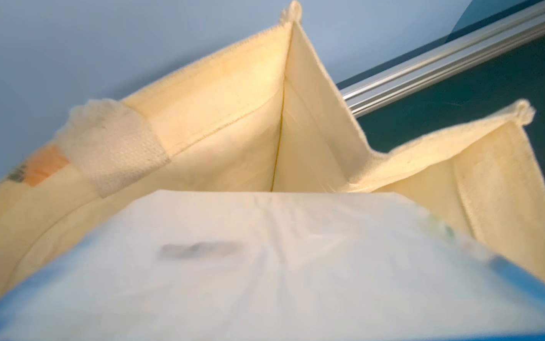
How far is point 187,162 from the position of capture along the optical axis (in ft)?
0.469

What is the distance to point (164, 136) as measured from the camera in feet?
0.424

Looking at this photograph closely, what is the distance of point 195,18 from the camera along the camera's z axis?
246mm

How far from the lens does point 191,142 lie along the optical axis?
138 mm

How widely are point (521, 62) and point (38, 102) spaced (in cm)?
67.1

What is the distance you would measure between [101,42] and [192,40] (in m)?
0.077

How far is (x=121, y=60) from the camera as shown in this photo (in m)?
0.247

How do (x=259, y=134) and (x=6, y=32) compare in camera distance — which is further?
(x=6, y=32)

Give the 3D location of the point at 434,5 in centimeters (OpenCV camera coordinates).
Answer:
(20.2, -19.1, 34.8)

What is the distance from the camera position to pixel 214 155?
151 mm

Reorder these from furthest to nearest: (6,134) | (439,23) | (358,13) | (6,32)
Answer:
(439,23) → (358,13) → (6,134) → (6,32)

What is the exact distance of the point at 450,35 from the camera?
40.3 cm

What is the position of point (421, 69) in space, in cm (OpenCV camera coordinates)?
(21.9, -13.6, 39.8)

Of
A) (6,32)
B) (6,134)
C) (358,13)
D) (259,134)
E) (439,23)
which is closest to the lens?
(259,134)

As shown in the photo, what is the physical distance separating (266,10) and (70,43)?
17.2 cm

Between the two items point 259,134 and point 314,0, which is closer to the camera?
point 259,134

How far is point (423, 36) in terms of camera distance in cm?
38.3

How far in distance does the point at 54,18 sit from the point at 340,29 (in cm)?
27.2

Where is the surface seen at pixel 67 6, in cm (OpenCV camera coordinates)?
(-15.3, -11.3, 20.3)

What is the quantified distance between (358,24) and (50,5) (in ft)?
0.965

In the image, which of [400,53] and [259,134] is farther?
[400,53]

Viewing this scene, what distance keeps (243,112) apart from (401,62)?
1.164 ft

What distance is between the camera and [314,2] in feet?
0.919
